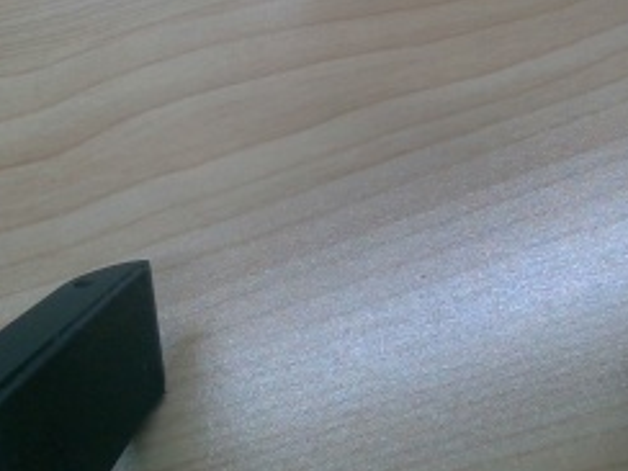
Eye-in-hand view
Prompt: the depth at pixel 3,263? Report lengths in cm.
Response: Approx. 11.7 centimeters.

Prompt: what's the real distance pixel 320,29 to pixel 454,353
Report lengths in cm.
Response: Approx. 8.6 centimeters.

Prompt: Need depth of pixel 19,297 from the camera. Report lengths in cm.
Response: Approx. 11.4 centimeters.

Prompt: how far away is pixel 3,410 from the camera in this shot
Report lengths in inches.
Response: Approx. 2.3 inches.

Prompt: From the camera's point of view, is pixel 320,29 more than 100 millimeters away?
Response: Yes.

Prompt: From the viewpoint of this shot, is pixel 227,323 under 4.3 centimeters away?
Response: No.

